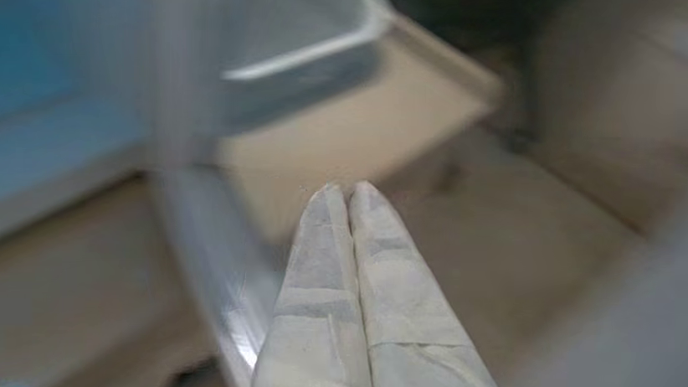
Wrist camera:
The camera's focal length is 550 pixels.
range to the spot at pixel (x=325, y=136) ... 0.60 metres
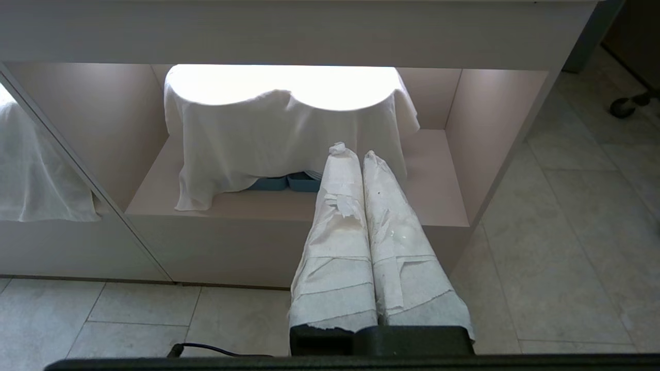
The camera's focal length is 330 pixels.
range to the spot at pixel (x=616, y=321) ... 1.03 metres
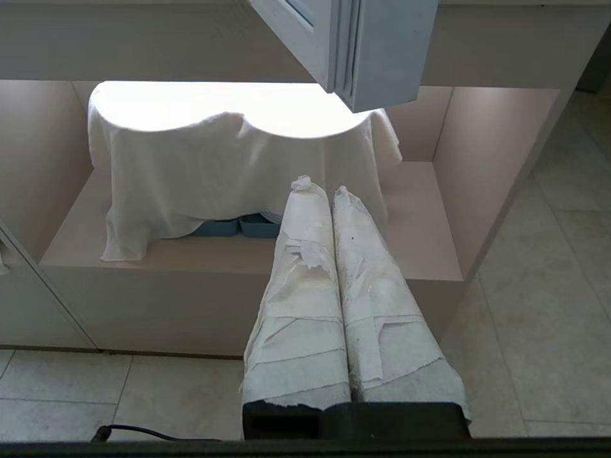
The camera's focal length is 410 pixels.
range to the spot at pixel (x=219, y=138) ... 0.68 metres
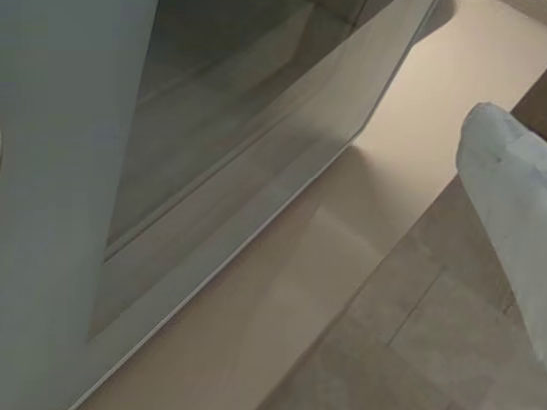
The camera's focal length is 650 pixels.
range to the spot at pixel (x=28, y=268) ... 0.18 metres
